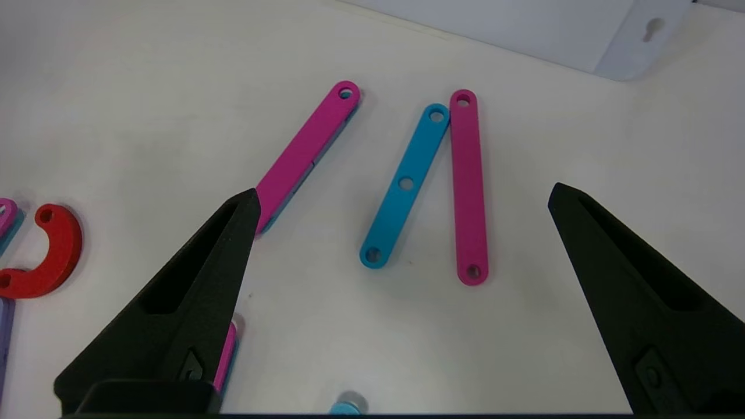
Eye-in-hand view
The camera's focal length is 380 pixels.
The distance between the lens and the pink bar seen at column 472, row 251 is nine inches.
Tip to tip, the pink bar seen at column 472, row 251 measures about five inches.
